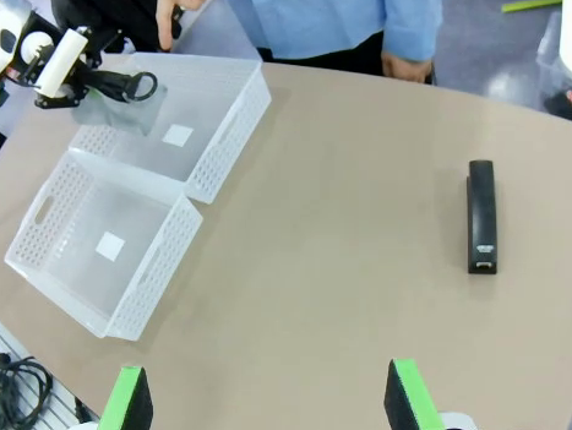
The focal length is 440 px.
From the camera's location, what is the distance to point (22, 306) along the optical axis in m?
0.664

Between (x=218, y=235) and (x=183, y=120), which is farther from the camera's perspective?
(x=183, y=120)

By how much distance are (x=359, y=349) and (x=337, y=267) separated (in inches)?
3.91

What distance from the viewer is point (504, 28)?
1.708 metres

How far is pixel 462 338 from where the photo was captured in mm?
424

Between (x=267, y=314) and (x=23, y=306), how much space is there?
0.459 m

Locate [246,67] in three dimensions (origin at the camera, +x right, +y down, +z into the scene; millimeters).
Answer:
(-55, -215, 623)

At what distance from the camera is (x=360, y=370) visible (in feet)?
1.463

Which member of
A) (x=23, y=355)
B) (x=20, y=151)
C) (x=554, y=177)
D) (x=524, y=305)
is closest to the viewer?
(x=524, y=305)

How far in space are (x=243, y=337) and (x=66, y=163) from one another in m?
0.426

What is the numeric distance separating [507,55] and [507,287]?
1586 millimetres

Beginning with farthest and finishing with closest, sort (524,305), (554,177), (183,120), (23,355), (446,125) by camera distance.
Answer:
(23,355)
(183,120)
(446,125)
(554,177)
(524,305)

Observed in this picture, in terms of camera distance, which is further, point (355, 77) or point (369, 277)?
point (355, 77)

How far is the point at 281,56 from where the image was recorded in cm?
76.7

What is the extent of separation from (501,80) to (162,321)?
63.76 inches

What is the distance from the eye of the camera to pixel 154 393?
51.1 centimetres

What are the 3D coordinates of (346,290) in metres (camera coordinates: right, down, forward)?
(0.068, 0.085, 0.492)

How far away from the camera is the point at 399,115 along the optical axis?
0.572 m

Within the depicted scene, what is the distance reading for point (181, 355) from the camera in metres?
0.523

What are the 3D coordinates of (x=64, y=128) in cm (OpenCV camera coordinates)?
(-46.4, -19.1, 84.9)

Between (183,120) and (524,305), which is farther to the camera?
(183,120)

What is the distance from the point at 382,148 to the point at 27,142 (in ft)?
2.582

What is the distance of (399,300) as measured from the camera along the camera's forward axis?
18.35 inches
